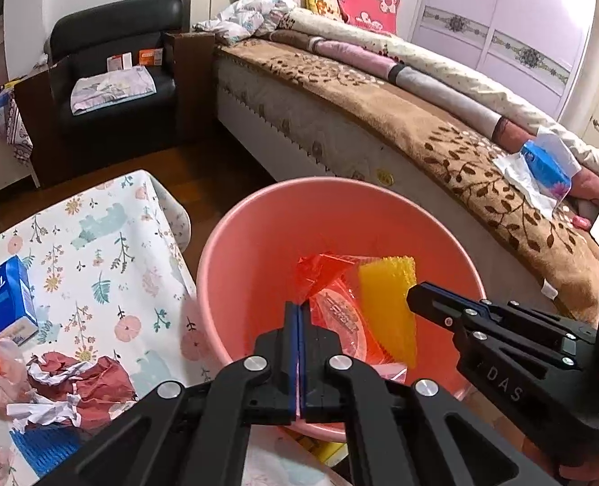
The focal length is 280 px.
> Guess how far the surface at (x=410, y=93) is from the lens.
0.641 metres.
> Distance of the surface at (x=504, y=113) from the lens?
0.503 metres.
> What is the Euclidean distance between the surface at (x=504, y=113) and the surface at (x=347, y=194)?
0.601 metres.
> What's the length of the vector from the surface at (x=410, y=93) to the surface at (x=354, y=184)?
0.582 metres.
